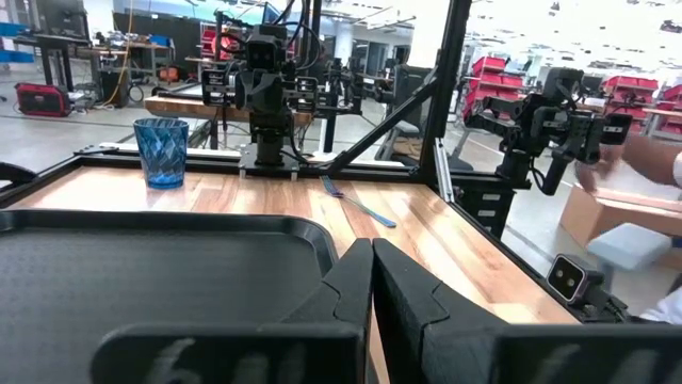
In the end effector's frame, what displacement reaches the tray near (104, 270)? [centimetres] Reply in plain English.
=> About 27.8 centimetres to the left, 15.5 centimetres down and 23.4 centimetres forward.
